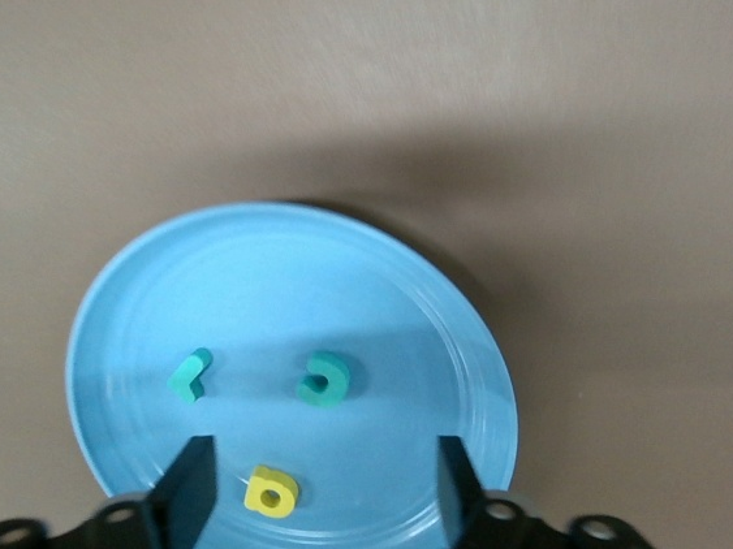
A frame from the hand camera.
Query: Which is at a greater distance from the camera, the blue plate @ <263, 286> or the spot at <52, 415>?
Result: The spot at <52, 415>.
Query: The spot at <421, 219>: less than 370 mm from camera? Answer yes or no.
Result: Yes.
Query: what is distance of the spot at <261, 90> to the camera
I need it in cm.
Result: 19.3 cm.
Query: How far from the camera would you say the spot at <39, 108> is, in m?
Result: 0.207 m.
